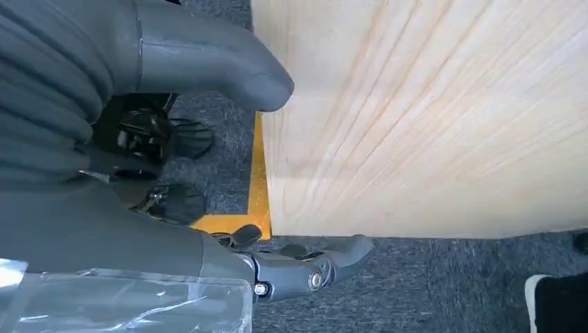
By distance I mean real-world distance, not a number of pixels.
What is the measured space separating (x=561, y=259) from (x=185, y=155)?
2.664 feet

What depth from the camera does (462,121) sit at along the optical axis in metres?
0.187

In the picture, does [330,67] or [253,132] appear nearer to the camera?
[330,67]

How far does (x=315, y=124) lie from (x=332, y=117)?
0.042 feet

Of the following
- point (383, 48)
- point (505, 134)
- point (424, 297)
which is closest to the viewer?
point (383, 48)

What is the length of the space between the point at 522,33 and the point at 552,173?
0.216m

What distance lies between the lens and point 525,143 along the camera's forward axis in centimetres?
21.5

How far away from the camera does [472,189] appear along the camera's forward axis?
0.316 metres

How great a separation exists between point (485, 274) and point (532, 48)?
615 mm

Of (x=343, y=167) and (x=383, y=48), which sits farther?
(x=343, y=167)

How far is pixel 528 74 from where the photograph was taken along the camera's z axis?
5.74 inches

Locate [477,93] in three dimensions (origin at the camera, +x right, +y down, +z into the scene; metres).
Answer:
(0.098, -0.040, 0.160)

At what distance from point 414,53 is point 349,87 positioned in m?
0.034

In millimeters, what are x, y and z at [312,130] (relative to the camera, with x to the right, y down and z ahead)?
(12, -25, 194)

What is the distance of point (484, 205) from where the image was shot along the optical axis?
1.246 feet

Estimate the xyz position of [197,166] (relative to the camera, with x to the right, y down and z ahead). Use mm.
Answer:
(-190, -4, 589)

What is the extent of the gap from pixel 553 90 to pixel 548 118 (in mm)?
35

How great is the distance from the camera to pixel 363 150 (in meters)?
0.225

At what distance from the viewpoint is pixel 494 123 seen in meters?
0.190

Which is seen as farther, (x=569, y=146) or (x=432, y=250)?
(x=432, y=250)

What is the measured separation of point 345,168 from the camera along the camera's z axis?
0.261 meters

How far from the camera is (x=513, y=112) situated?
0.178 m

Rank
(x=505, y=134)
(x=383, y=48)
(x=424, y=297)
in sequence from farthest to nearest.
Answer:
(x=424, y=297) → (x=505, y=134) → (x=383, y=48)
